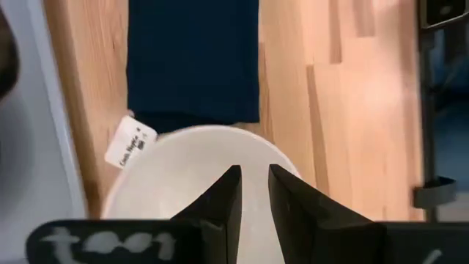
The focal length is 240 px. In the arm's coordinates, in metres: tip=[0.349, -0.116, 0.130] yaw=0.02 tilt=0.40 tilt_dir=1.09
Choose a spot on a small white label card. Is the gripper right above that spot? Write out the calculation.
Small white label card: pixel (135, 135)
Going straight down, the gripper lands at: (227, 158)
Error right in the picture: about -0.081 m
Error up in the picture: about 0.020 m
Picture right, in the arm's axes = (cos(yaw), sin(yaw)) = (cos(0.02), sin(0.02)) = (1.000, 0.020)
Picture up, in the arm's axes = (-sin(yaw), cos(yaw)) = (-0.020, 1.000)
Move = error right * picture right + error up * picture up = -0.081 * (1.000, 0.020) + 0.020 * (-0.020, 1.000) = (-0.081, 0.018) m
New position = tip + move = (0.349, -0.116) + (-0.081, 0.018) = (0.268, -0.098) m
Distance to move = sqrt((-0.081)^2 + 0.018^2) = 0.083 m
Lined up (within 0.02 m)? 0.083 >= 0.02, so no
